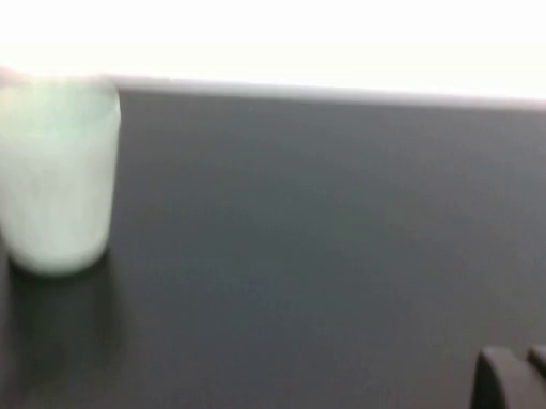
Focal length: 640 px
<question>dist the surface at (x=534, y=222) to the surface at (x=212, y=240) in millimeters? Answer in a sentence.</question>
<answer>The segment joining the surface at (x=534, y=222) and the surface at (x=212, y=240) has a length of 239 millimeters.</answer>
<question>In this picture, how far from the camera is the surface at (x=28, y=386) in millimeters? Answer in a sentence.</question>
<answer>In this image, the depth of the surface at (x=28, y=386) is roughly 304 millimeters.</answer>
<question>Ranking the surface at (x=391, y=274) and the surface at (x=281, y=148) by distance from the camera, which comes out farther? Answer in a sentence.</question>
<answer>Of the surface at (x=391, y=274) and the surface at (x=281, y=148), the one with the larger depth is the surface at (x=281, y=148).</answer>
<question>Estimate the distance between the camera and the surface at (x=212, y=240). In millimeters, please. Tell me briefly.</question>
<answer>The camera depth at the surface at (x=212, y=240) is 414 millimeters.</answer>
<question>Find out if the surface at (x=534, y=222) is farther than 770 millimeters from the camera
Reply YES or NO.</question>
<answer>NO</answer>
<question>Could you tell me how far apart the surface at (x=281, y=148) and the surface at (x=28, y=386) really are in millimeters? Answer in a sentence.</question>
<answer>The straight-line distance between the surface at (x=281, y=148) and the surface at (x=28, y=386) is 286 millimeters.</answer>
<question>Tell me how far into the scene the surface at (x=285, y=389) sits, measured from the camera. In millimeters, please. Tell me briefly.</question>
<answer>The surface at (x=285, y=389) is at a depth of 322 millimeters.</answer>
